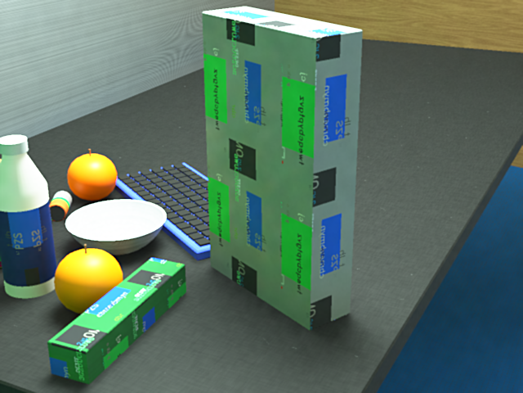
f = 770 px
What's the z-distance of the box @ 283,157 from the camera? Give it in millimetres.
I'd say 776 mm.

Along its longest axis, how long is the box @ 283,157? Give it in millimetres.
314 mm, roughly.

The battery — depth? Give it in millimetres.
It's about 1064 mm away.

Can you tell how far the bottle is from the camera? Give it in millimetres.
Approximately 844 mm.

